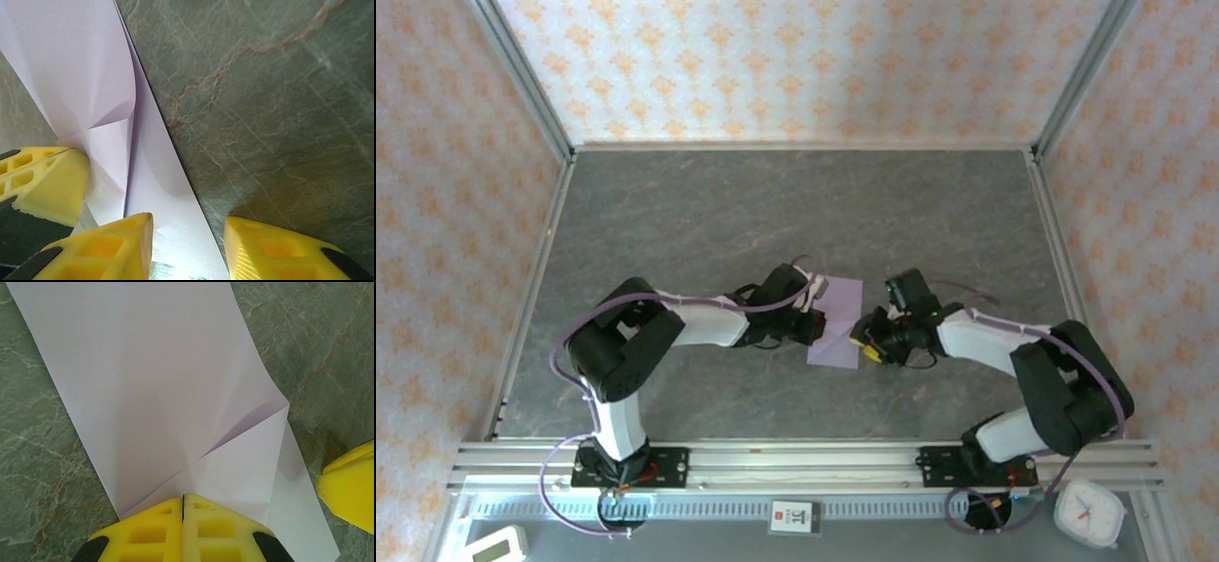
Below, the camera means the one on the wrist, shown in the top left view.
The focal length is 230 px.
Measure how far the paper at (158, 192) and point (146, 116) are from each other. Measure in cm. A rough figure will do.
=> ~4 cm
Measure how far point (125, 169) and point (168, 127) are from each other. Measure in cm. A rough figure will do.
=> ~4 cm
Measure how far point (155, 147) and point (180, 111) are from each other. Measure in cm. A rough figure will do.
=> ~2 cm
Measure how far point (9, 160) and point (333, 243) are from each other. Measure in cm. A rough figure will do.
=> ~16 cm
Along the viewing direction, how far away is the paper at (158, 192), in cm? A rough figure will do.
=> ~11 cm
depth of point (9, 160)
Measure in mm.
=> ~128 mm
